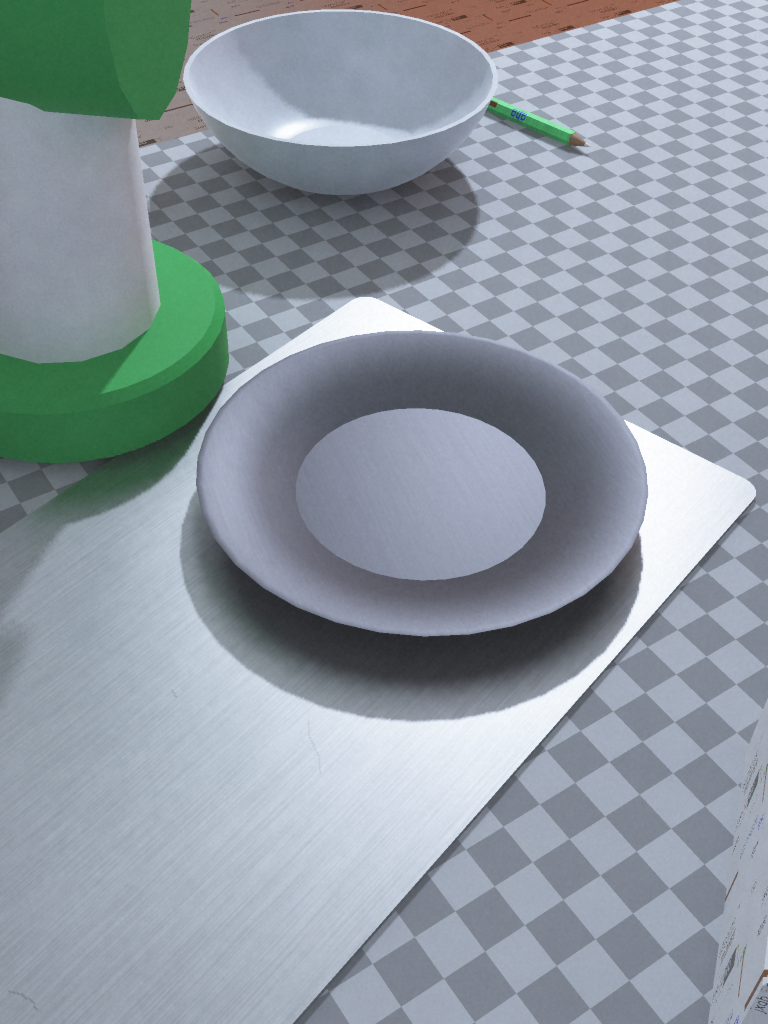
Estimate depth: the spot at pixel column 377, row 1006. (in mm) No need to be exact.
~350 mm
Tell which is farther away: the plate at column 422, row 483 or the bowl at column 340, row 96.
The bowl
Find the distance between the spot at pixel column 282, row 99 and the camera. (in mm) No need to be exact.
~739 mm
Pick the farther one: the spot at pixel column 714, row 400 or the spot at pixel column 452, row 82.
The spot at pixel column 452, row 82
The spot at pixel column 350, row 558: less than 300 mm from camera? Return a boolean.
False
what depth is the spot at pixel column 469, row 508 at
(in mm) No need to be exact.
~492 mm
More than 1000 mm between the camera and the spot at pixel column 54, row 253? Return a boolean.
False
